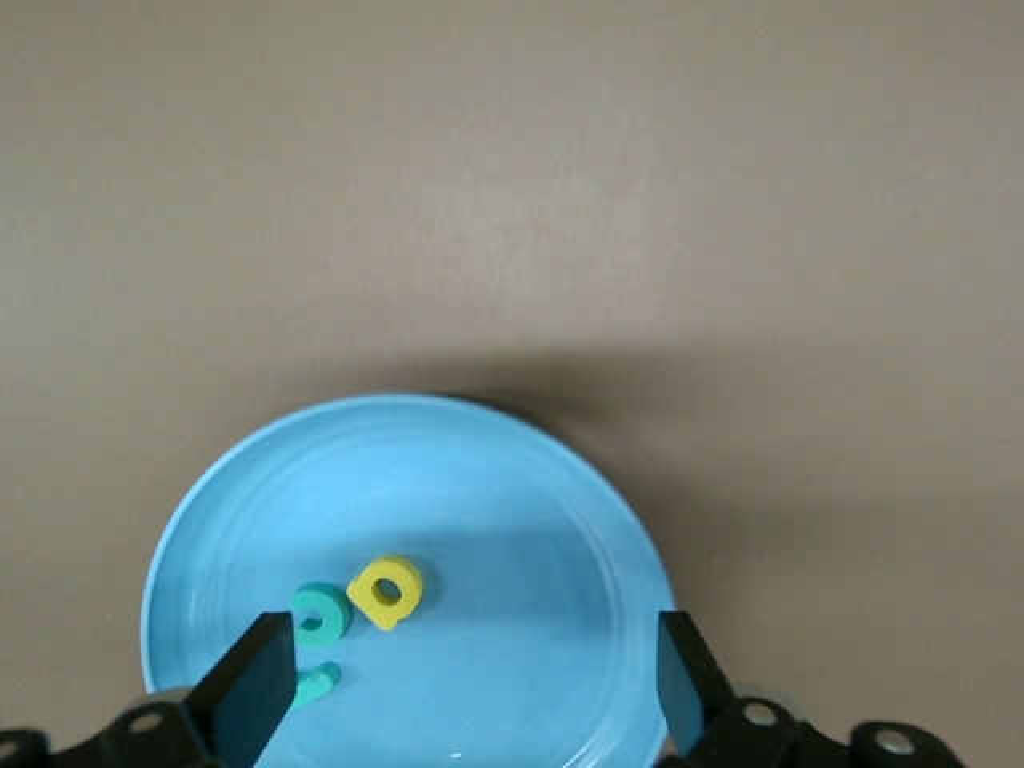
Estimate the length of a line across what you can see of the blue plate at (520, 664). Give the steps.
Actual size ≈ 18.5 cm
Edge pixels: (148, 581), (666, 581)
Size in pixels = 666 − 148 = 518 px
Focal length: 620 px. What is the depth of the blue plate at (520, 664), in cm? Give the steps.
Depth = focal length × actual size / size in pixels = 620 × 18.5 / 518 = 22.1 cm
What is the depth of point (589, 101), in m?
0.219
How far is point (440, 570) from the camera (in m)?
0.239
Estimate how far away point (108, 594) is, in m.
0.252
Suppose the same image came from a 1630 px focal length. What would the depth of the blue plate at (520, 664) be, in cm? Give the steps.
Depth = focal length × actual size / size in pixels = 1630 × 18.5 / 518 = 58.2 cm
